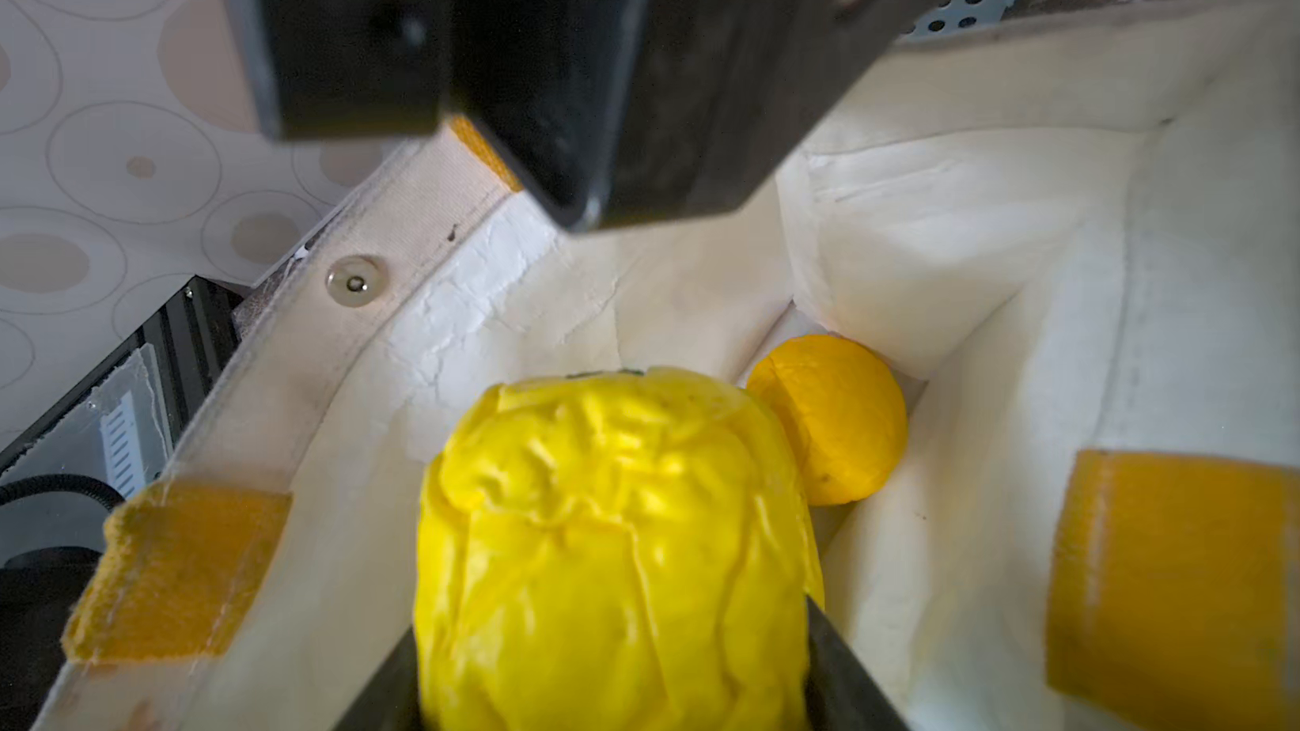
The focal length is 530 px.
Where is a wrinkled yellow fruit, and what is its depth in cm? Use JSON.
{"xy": [611, 550], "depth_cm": 6.6}
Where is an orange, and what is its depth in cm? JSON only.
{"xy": [832, 418], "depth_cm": 22.0}
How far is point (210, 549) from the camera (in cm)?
14.6
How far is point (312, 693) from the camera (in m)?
0.17
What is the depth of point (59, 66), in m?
0.35
